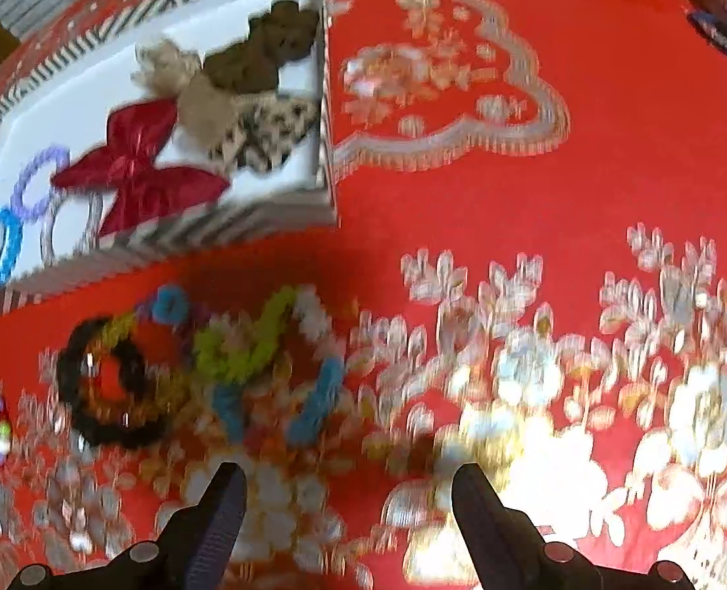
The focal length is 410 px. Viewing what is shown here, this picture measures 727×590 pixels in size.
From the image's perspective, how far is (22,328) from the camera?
18.6 centimetres

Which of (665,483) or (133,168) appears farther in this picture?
(133,168)

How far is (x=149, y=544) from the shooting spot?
65 mm

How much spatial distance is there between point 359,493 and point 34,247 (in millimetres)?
247

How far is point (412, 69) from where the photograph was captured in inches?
7.55

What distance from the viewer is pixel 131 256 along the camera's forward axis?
160mm

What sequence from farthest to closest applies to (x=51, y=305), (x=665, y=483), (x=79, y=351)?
(x=51, y=305) > (x=79, y=351) > (x=665, y=483)

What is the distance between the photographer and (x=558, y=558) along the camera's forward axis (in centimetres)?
6.3

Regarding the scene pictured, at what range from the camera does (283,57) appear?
18.9 cm

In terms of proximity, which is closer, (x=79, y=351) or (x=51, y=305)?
(x=79, y=351)

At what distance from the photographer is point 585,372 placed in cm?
13.8

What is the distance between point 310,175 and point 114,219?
0.306 feet

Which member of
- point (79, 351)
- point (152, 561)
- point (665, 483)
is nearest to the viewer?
point (152, 561)

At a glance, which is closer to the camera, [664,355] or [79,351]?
[664,355]

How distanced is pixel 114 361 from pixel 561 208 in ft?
0.70

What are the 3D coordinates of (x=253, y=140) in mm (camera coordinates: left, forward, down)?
(48, 170, -72)

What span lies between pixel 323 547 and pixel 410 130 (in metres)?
0.18

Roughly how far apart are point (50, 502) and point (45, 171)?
0.23 meters

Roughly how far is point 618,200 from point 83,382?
0.27 meters

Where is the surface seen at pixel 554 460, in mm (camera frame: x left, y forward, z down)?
(-72, 130, 59)

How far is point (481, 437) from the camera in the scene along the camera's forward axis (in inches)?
5.37

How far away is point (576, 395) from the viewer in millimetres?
136

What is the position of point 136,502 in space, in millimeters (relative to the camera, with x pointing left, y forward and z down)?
(104, 146, 91)
